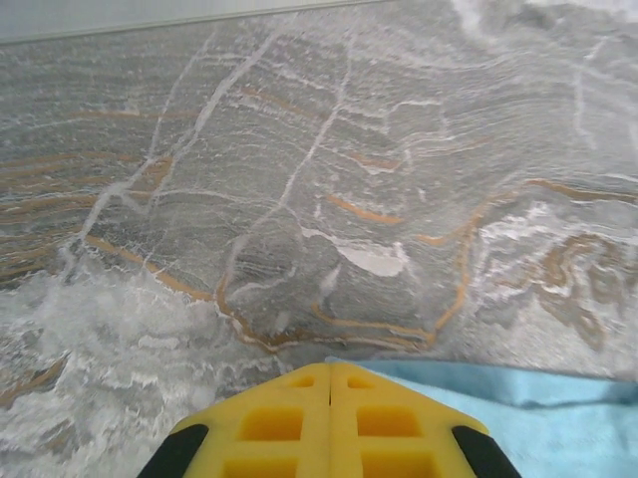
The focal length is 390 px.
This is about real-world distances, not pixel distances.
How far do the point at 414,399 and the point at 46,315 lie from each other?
0.128 meters

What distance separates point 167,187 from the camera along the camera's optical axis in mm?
142

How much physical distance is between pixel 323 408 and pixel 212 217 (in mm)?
94

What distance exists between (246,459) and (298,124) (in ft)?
0.397

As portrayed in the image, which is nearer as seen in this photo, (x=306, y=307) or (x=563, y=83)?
(x=306, y=307)

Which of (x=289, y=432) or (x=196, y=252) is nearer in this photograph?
(x=289, y=432)

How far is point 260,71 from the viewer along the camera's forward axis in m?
0.151

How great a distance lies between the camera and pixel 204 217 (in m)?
0.144

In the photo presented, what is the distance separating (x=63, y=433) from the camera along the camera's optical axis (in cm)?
13.2

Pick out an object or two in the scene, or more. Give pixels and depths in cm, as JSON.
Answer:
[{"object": "table", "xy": [330, 179], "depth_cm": 15.2}]

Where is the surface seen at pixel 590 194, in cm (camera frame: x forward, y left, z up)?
(16.8, -11.6, 2.0)

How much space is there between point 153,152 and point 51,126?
3.6 cm

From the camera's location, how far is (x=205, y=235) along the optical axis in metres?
0.143

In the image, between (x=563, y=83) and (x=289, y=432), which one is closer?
(x=289, y=432)

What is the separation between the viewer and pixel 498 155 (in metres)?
0.163

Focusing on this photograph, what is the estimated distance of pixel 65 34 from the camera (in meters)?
0.141

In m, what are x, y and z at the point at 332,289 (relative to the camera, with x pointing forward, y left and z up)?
(0.149, -0.003, -0.019)

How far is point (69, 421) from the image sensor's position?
0.132 m
